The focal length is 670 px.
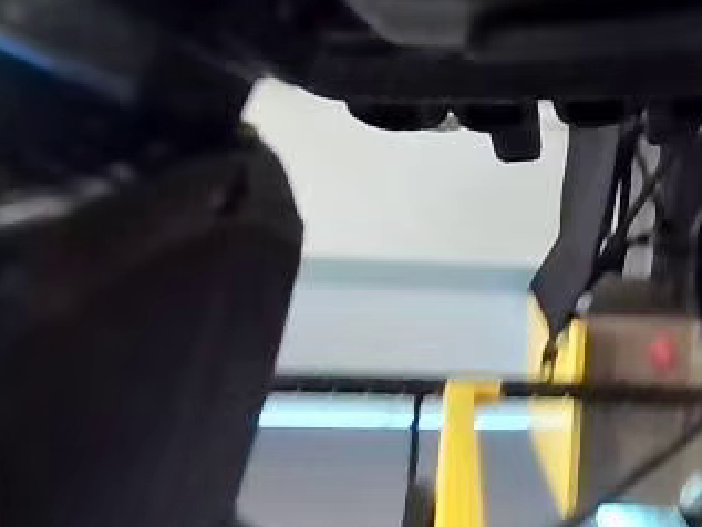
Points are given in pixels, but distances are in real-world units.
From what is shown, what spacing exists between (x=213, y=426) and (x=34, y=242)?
0.03m

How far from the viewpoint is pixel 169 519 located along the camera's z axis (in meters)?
0.07

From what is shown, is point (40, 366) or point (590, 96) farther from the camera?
point (590, 96)

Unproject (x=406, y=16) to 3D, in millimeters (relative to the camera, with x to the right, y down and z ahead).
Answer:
(5, -23, 61)

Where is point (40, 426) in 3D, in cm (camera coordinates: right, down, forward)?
(-2.3, 1.2, 5.7)

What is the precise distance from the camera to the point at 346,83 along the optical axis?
0.08 metres

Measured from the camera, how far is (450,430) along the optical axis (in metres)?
0.99

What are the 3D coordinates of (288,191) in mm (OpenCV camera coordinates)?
(-7, -8, 79)

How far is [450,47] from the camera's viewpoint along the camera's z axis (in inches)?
2.63

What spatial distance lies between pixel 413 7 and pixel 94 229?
32 mm

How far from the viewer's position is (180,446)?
7.3cm

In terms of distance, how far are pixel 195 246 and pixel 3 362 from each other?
0.74 inches

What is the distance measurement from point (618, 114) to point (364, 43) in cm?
4.3

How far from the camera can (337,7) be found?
0.06 m

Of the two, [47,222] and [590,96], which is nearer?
[47,222]

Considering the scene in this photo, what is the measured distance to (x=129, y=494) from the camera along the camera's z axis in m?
0.07

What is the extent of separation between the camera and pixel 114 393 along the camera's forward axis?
0.205 ft

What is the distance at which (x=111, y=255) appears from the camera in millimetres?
59
